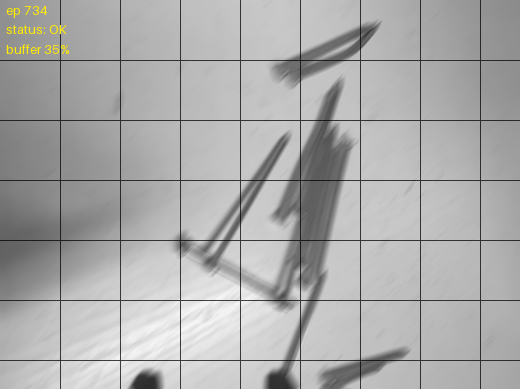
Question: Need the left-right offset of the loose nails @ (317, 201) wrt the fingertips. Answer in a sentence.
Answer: Seen from the wrist camera, the loose nails @ (317, 201) are offset from the fingertips by 5.2 cm right.

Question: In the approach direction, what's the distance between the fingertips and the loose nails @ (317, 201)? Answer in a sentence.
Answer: Ignoring sideways offset, the loose nails @ (317, 201) are ahead of the fingertips along the gripper's pointing direction by 10.6 cm.

